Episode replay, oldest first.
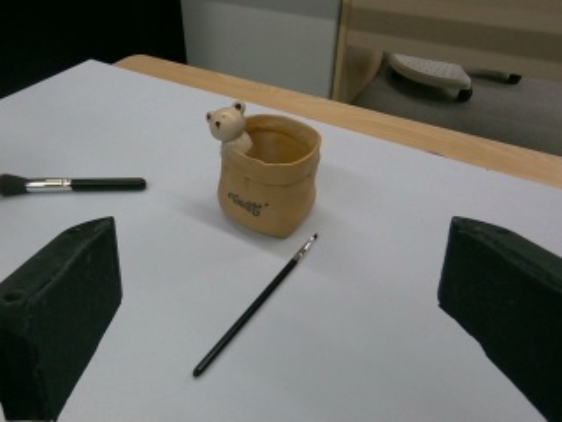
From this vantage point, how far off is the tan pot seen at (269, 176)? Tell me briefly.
About 277 millimeters.
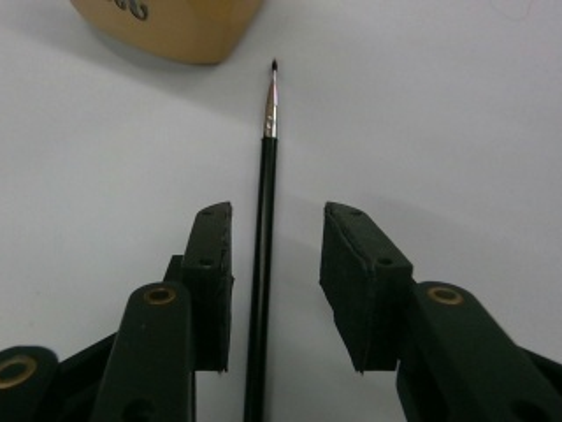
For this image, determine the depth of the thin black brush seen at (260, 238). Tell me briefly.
About 128 millimeters.
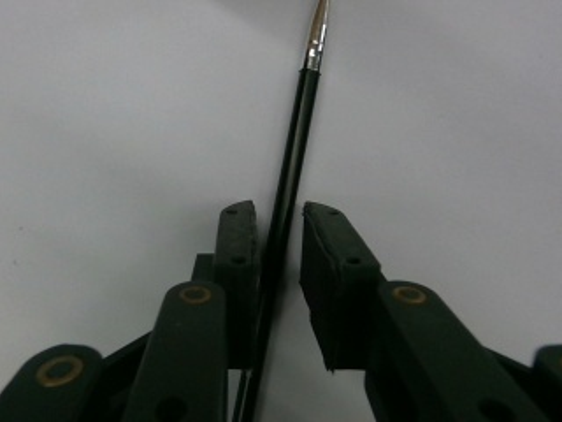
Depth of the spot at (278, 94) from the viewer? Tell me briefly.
About 113 millimeters from the camera.
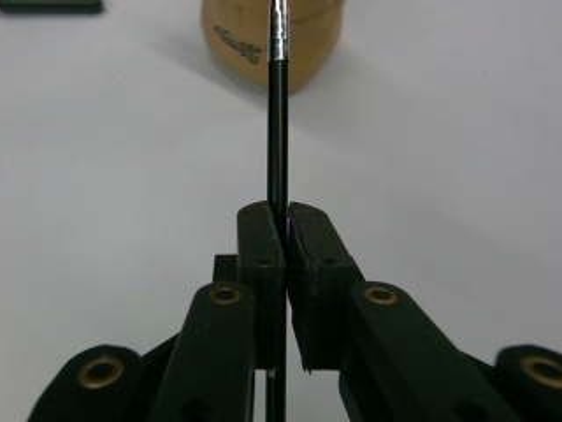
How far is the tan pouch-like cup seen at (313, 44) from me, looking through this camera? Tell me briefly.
That's 206 millimeters.
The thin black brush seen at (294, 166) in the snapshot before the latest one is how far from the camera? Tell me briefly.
Maybe 111 millimeters.
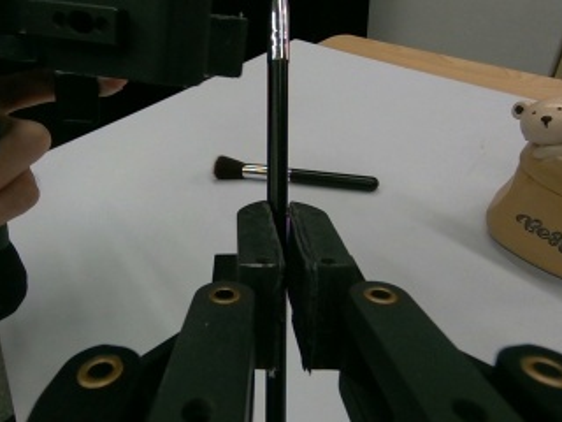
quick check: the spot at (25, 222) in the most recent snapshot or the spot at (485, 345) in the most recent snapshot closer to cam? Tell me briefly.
Closer: the spot at (485, 345) in the most recent snapshot
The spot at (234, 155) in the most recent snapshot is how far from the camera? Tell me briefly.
Around 387 millimeters.
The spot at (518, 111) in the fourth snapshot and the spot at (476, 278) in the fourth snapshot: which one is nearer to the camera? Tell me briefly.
Going with the spot at (476, 278) in the fourth snapshot.
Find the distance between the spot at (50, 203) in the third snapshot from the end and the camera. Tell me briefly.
104 millimeters, roughly.
